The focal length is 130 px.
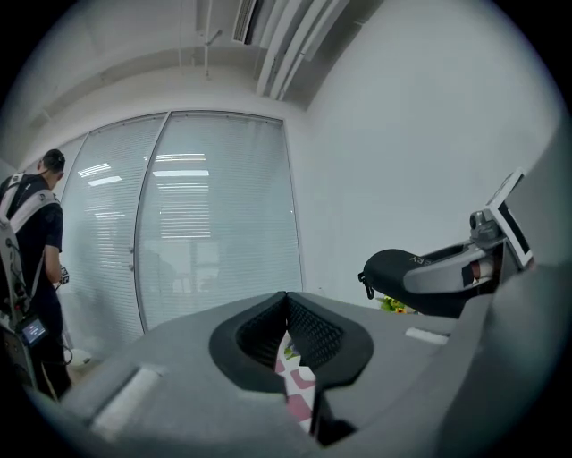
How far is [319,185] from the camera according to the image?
3.551 ft

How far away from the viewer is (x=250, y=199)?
87.7cm

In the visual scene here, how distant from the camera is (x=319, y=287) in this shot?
897 mm

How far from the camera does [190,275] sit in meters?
0.660

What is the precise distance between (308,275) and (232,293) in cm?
50.4

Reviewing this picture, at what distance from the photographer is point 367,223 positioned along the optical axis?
0.683 m

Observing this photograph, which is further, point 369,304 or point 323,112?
point 323,112

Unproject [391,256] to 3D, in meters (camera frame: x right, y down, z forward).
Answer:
(0.148, 0.039, 0.159)

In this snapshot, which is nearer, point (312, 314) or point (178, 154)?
point (312, 314)

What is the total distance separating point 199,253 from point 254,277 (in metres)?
0.357

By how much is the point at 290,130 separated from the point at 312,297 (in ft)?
4.668

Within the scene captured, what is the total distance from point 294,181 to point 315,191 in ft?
0.618

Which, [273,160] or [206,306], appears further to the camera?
[273,160]

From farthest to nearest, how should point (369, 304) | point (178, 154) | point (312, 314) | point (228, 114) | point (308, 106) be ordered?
point (308, 106) > point (228, 114) > point (178, 154) > point (369, 304) > point (312, 314)

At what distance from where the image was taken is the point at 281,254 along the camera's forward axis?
2.881ft

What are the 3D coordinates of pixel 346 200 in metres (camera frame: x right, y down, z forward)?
(0.392, -0.180, 0.833)

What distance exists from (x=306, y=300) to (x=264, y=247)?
77.8 centimetres

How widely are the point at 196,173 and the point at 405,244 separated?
1.257 m

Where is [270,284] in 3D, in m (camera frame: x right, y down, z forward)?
(-0.102, 0.354, 0.813)

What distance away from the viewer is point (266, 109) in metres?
1.086

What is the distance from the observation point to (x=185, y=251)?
67.5 centimetres

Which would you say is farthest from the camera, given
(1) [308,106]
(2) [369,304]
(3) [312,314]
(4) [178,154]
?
(1) [308,106]

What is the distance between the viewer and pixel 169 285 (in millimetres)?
600
